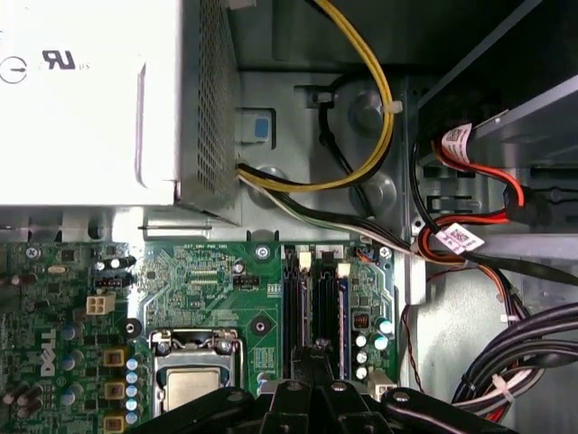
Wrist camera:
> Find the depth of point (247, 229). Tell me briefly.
Somewhere near 0.222 m.
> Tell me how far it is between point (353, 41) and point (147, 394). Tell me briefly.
Approximately 0.210 m.
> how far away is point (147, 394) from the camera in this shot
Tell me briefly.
0.202 m, roughly.
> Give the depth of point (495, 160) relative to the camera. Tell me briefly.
Close to 0.205 m.
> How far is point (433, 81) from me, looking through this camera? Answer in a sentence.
Its depth is about 0.226 m.
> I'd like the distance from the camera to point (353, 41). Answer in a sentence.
The camera is 0.145 m from point (353, 41).
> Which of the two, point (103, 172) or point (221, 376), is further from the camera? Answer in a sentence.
Point (221, 376) is the farther one.
